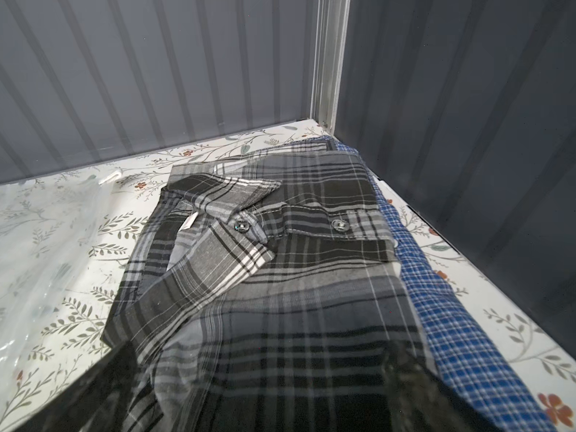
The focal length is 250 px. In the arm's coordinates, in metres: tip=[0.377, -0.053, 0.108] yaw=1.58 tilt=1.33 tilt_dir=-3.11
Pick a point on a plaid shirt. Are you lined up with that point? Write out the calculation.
Plaid shirt: at (263, 234)
Spot straight below the gripper: (273, 422)
Offset right in the picture ≈ -0.006 m
Offset up in the picture ≈ 0.119 m
Picture right, in the arm's axes = (cos(yaw), sin(yaw)) = (cos(1.58), sin(1.58)) = (-0.009, 1.000)
Picture up, in the arm's axes = (-sin(yaw), cos(yaw)) = (-1.000, -0.009)
Move = offset right × picture right + offset up × picture up = -0.006 × (-0.009, 1.000) + 0.119 × (-1.000, -0.009) = (-0.119, -0.007) m
Target = tip + move = (0.377, -0.053) + (-0.119, -0.007) = (0.258, -0.060) m
Distance to move = √((-0.119)² + (-0.007)²) = 0.119 m
Lined up (within 0.02 m)? 0.119 ≥ 0.02, so no
